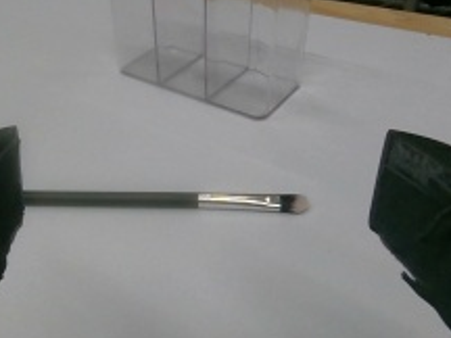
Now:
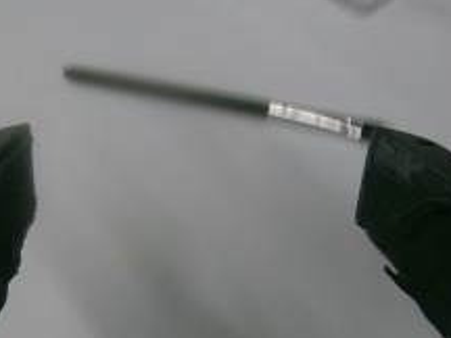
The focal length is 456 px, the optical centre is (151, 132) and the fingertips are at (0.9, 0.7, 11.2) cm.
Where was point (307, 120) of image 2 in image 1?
[233, 204]
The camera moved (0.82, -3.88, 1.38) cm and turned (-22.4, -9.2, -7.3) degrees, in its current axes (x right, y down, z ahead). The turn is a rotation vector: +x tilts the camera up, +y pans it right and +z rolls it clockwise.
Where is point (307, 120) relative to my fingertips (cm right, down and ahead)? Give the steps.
In image 1: (233, 204)
Lens distortion: small
Without the rotation = (233, 204) rotated by (22.4, 9.2, 7.3) degrees = (315, 38)
Shift in y = 38 - 120 = -82 px
Pixels from centre = 38 - 132 = -94 px
Depth = (focal length · move down - pixels from centre · move ahead) / shift = (456 · (-3.88) - (-94) · 1.38) / (-82) = (-1769.28 - (-129.72)) / (-82) = -1639.56 / (-82) = 20.0 cm
Right of the camera = (x - centre x) · depth / focal length = (307 - 151) · 20.0 / 456 = 6.8 cm
Down from the camera = (y - centre y) · depth / focal length = (120 - 132) · 20.0 / 456 = -0.5 cm
From the fingertips = (right, down, depth) - fingertips = (6.8, -0.5, 20.0) - (0.9, 0.7, 11.2) = (5.9, -1.2, 8.8) cm
Between the fingers? no
